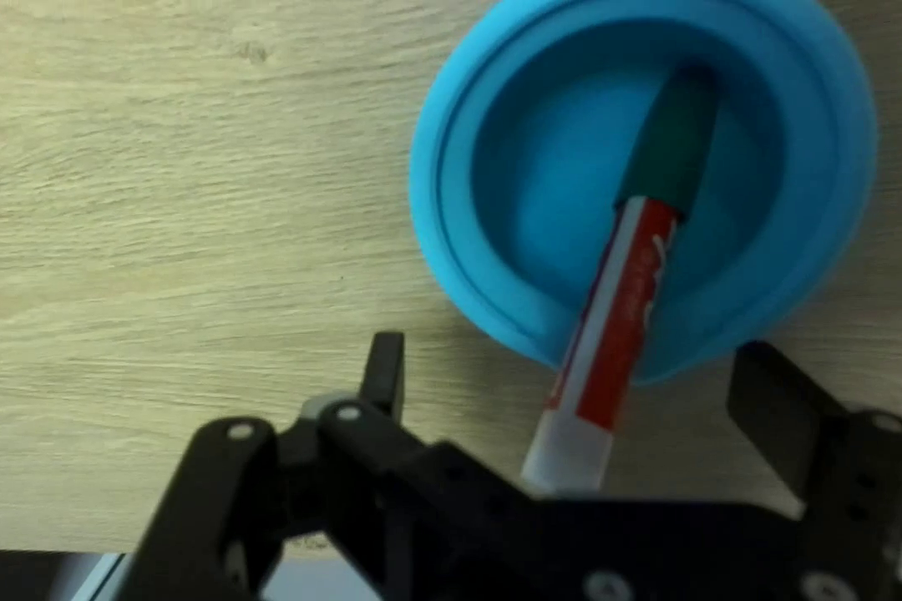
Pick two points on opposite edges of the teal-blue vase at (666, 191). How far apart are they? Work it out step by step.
True size ≈ 10.4 cm
Opposite edges: (409, 191), (869, 191)
Size in pixels = 869 - 409 = 460 px
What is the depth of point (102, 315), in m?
0.287
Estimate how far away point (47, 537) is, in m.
0.387
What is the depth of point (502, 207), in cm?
19.5
